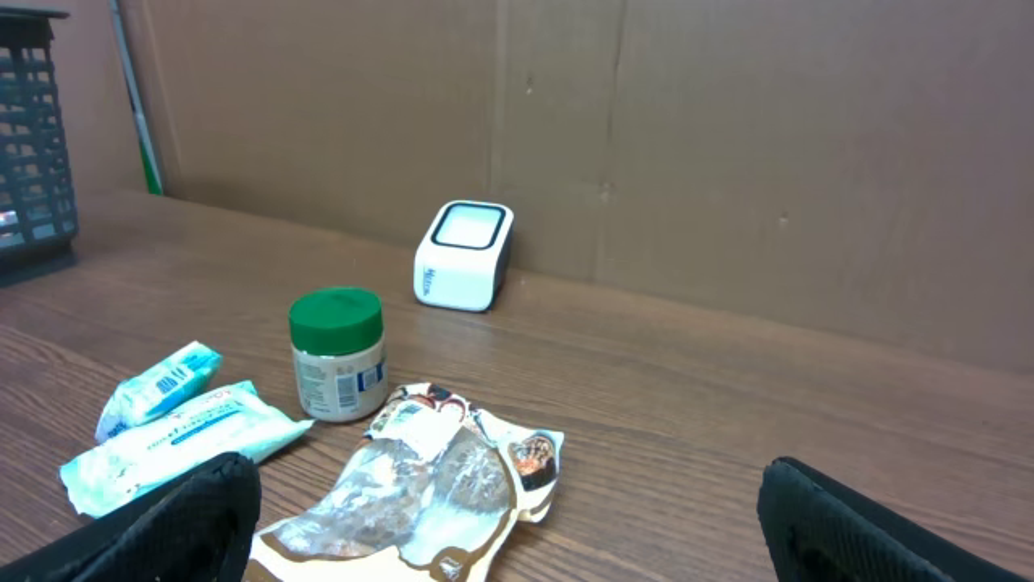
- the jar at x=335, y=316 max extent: 101 mm
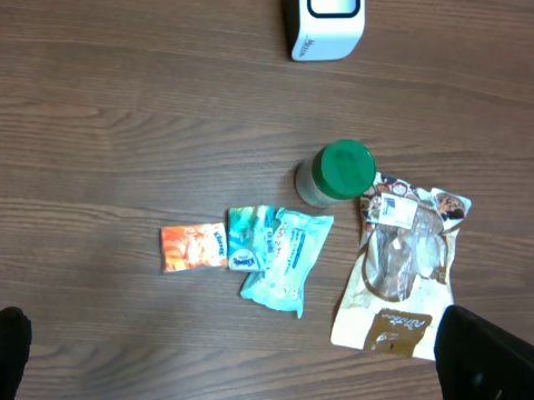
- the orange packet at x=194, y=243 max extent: 72 mm
